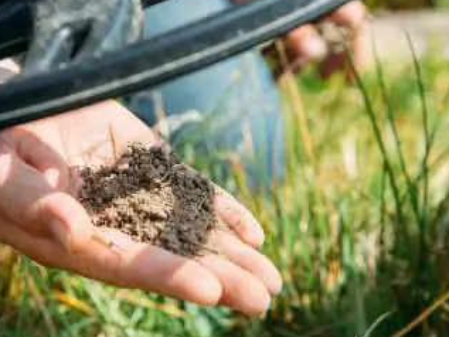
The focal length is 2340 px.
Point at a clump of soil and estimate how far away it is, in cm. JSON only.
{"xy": [152, 200], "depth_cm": 111.6}
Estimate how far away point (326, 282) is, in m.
1.29
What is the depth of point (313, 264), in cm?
129.2
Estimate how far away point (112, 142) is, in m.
1.14
